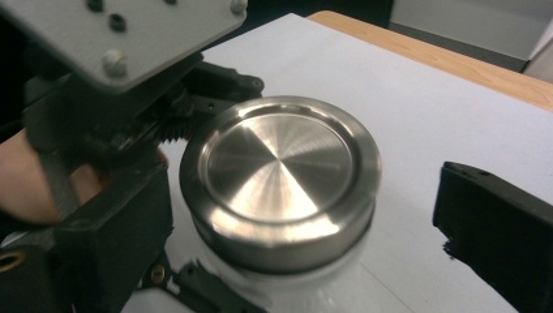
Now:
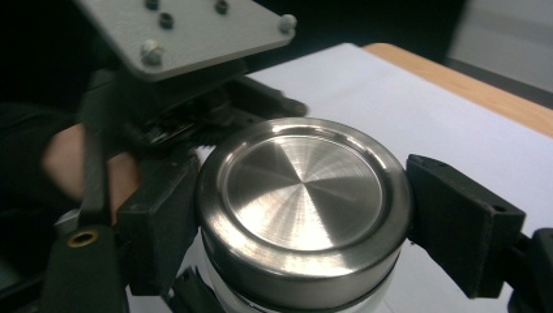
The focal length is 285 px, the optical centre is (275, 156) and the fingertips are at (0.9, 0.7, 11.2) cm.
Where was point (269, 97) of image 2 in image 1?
[225, 78]
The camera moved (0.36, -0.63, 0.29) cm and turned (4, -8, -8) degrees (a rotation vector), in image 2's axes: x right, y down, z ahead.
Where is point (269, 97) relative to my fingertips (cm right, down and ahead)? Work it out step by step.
Same point in image 1: (225, 78)
Lens distortion: small
With the camera's turn undone = (225, 78) rotated by (-4, 8, 8) degrees = (275, 97)
Parallax in x = 275 - 269 = 6 px, too small to triangulate
Depth ≈ 16.4 cm
Right of the camera = (x - centre x) × depth / focal length = (269 - 275) × 16.4 / 285 = -0.3 cm
Down from the camera = (y - centre y) × depth / focal length = (97 - 156) × 16.4 / 285 = -3.4 cm
Offset = (right, down, depth) - fingertips = (-0.3, -3.4, 16.4) - (0.9, 0.7, 11.2) = (-1.2, -4.1, 5.2) cm
Is that point where the fingertips would close? no
